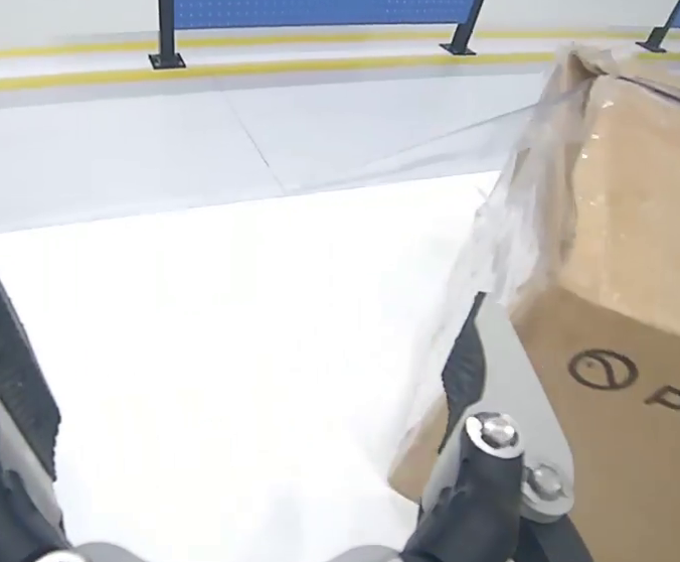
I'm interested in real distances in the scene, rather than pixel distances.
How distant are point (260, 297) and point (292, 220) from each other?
3.59 inches

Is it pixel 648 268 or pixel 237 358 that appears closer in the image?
pixel 648 268

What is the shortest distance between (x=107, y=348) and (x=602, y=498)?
0.258 meters

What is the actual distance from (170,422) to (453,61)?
99.34 inches

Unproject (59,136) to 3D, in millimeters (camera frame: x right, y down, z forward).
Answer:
(-911, -482, 1422)

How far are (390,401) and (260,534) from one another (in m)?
0.112

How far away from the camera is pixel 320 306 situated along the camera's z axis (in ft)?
1.141

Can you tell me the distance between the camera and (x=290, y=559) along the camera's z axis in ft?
0.765

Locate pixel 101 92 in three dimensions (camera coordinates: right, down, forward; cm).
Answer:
(-88.5, -71.9, 165.3)

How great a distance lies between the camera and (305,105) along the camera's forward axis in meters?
1.868

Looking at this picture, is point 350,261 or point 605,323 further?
point 350,261

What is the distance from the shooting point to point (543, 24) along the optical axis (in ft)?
8.755

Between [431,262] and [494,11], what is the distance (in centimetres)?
252.9

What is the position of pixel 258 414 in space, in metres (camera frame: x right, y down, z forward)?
(-0.047, 0.078, 0.280)

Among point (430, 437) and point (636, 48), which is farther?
point (636, 48)

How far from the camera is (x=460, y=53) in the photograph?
8.214ft

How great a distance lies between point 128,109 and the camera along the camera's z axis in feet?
5.296

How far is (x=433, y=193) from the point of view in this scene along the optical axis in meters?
0.469

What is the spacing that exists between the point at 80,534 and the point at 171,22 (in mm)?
2054

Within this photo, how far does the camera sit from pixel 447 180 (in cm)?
48.5

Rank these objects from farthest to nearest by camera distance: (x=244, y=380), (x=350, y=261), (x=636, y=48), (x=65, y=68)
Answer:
(x=636, y=48)
(x=65, y=68)
(x=350, y=261)
(x=244, y=380)

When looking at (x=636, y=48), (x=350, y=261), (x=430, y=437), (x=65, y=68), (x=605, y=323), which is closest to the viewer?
(x=605, y=323)

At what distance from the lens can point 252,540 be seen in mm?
234
